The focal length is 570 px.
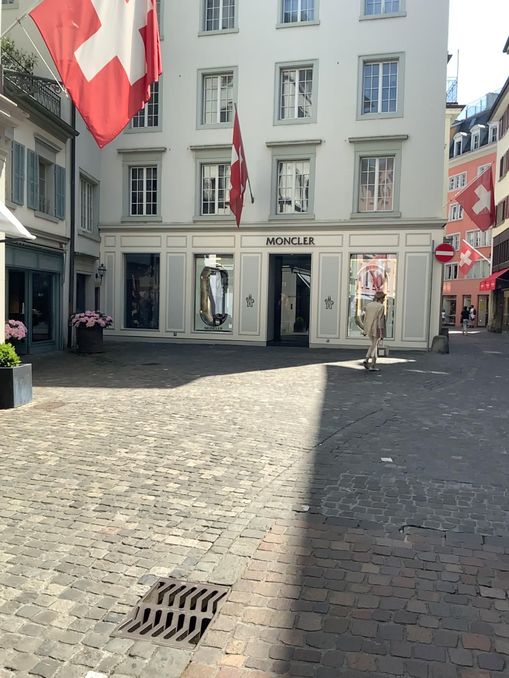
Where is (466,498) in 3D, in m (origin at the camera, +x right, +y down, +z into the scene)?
(1.46, 1.12, 3.93)

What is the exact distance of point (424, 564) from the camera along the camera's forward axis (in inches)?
118

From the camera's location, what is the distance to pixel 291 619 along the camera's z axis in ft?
8.16

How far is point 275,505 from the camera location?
3.84 metres

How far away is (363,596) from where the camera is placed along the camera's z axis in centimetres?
267

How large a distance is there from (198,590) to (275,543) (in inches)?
25.2

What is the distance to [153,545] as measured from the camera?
3.23m

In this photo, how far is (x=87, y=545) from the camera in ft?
10.4

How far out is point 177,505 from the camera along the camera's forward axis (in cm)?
381

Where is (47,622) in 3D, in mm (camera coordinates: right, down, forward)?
(-894, 1229, 2439)

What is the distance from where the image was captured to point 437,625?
2420 millimetres

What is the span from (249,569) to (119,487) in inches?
59.5

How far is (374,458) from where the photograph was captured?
494 cm

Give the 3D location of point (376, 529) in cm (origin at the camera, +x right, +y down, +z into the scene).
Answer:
(73, 117, 345)
